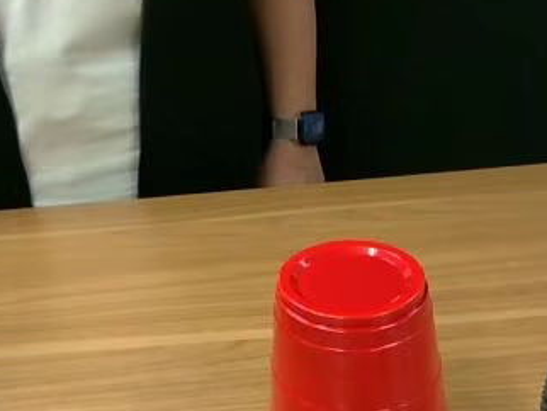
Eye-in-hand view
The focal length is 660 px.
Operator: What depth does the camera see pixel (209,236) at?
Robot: Depth: 0.566 metres.
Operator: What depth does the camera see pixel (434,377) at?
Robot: Depth: 0.272 metres.
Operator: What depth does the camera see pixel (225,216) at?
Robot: Depth: 0.598 metres.
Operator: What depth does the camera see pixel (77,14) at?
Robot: Depth: 0.600 metres.
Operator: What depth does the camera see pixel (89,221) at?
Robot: Depth: 0.613 metres.
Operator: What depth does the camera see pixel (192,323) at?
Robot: Depth: 0.457 metres.
